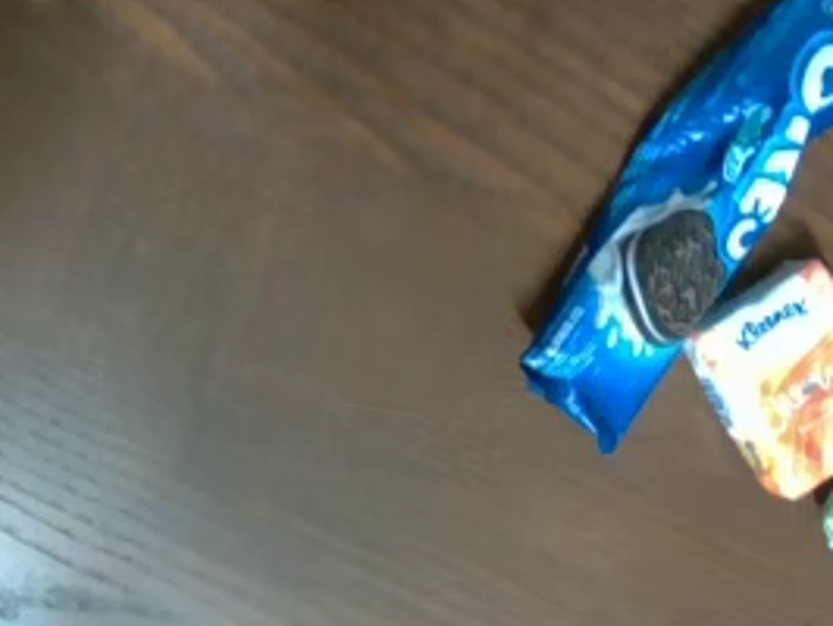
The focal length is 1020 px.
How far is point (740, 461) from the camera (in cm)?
39.3
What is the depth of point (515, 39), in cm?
36.6
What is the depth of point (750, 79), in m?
0.347
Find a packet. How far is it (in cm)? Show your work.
Position in the image: (815, 64)
Edges: (648, 135), (763, 227)
Size in pixels = √((763 - 648)² + (227 - 135)²) = 147 px
Actual size ≈ 5.2 cm
Depth = focal length × actual size / size in pixels = 1020 × 5.2 / 147 = 36.1 cm
